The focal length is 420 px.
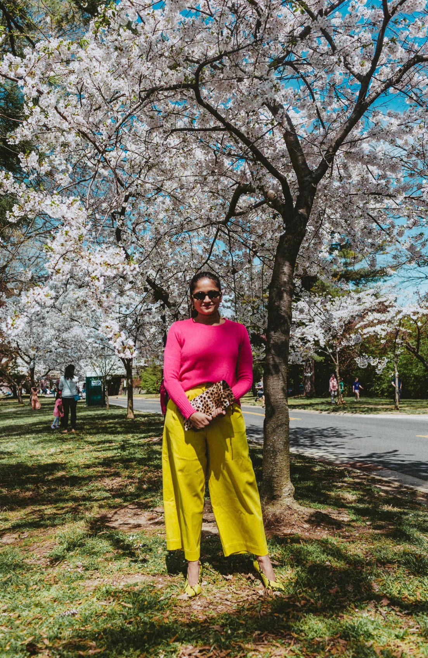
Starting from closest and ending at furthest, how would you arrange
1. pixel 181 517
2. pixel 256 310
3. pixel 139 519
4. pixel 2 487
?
pixel 181 517 < pixel 139 519 < pixel 2 487 < pixel 256 310

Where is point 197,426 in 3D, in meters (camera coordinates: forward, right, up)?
(2.60, -0.10, -0.60)

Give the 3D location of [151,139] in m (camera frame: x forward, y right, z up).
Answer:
(5.85, -0.87, 2.63)

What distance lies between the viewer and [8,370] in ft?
108

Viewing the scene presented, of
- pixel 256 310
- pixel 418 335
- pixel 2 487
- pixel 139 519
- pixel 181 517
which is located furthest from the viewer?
pixel 418 335

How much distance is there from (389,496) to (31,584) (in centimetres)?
420

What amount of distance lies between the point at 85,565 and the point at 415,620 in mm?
2216

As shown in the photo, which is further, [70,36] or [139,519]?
[70,36]

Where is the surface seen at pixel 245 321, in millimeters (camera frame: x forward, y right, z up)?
(9070, 678, 163)

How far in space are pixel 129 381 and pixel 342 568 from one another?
13.0 metres

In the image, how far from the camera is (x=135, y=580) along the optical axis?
286 centimetres

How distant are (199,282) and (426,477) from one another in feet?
18.3

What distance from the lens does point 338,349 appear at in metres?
20.8

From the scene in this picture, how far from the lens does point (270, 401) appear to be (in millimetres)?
4172

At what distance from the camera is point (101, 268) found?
11.2 feet

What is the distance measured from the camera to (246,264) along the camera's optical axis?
7.84 meters

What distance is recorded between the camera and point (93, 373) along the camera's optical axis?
29.4 metres

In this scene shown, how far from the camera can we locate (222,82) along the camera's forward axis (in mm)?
4699

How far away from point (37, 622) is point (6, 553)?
123 centimetres

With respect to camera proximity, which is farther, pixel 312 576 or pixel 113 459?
pixel 113 459

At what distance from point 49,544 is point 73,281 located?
500 centimetres

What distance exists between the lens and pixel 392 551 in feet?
10.5

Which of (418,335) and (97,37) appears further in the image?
(418,335)
